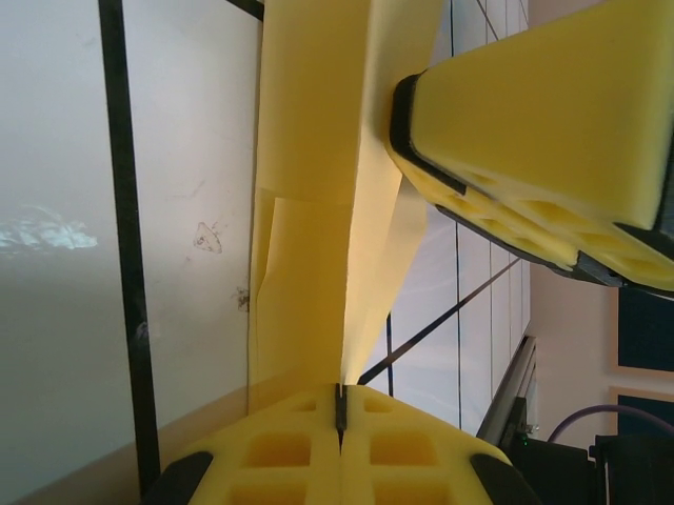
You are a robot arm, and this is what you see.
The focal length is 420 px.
distance camera to the spot at 557,182 (cm): 6.4
the paper at 311,210 to the spot at 582,20 dist (cm): 5.3
range to the paper at 311,210 (cm): 8.3
depth of the spot at 421,21 (cm): 9.4
the spot at 145,275 z-depth (cm): 6.9
camera distance the spot at 310,304 minus the spot at 64,448 (cm): 2.7
